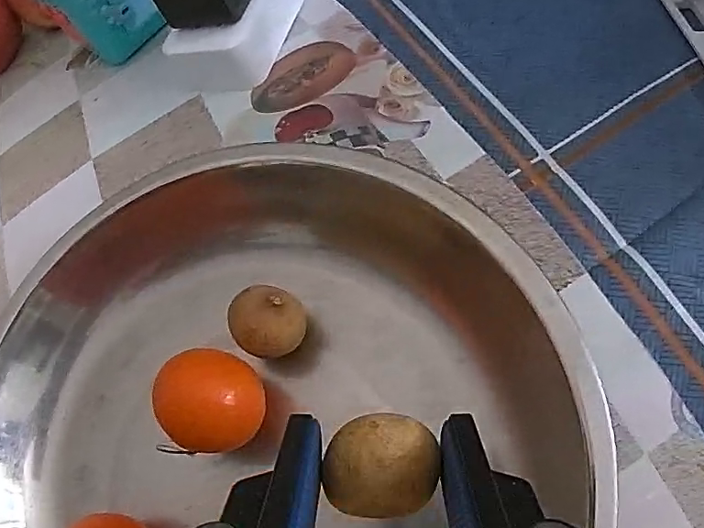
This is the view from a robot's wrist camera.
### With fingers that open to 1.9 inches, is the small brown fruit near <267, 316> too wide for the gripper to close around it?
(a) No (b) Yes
a

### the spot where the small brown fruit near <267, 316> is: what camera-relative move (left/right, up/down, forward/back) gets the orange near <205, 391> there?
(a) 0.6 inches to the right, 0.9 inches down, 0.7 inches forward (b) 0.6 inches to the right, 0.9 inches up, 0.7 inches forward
b

